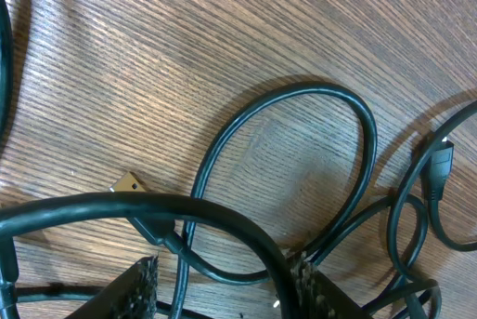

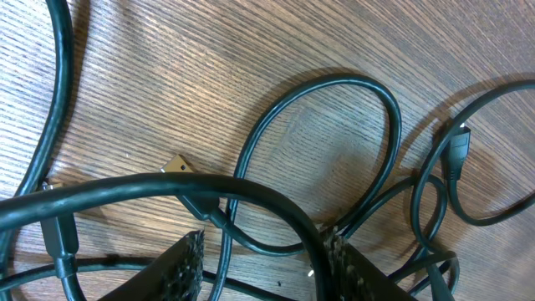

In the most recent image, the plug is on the right.
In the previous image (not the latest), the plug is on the right.
